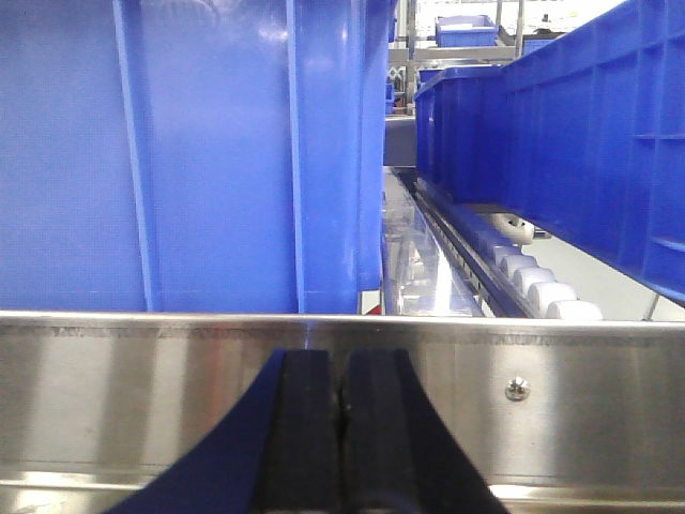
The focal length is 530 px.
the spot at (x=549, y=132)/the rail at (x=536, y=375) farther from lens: the spot at (x=549, y=132)
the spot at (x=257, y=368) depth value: 22.4 cm
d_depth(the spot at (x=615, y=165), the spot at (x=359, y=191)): 9.8 cm
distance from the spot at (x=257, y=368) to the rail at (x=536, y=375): 11.5 cm
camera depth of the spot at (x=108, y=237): 23.9 cm
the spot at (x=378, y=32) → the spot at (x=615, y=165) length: 19.8 cm
